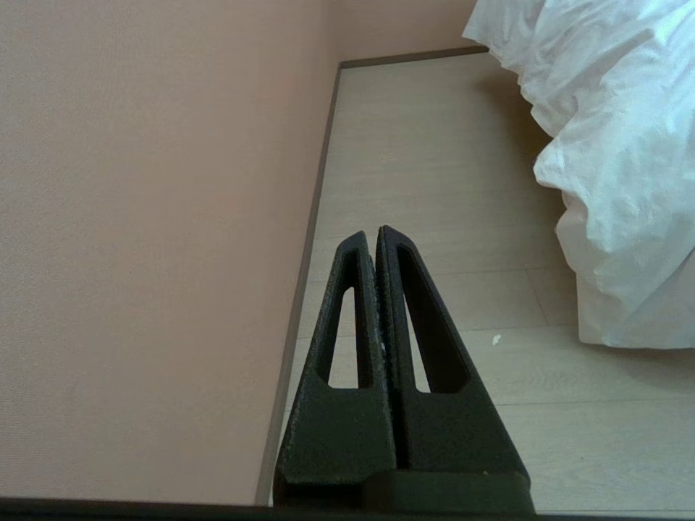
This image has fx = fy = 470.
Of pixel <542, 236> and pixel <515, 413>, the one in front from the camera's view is pixel <515, 413>.
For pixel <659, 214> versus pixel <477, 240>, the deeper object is pixel <477, 240>.
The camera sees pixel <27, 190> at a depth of 317 millimetres.
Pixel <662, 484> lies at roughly 734 millimetres from the camera.
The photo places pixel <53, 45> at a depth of 350 millimetres.
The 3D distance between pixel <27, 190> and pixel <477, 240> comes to 1130 millimetres.
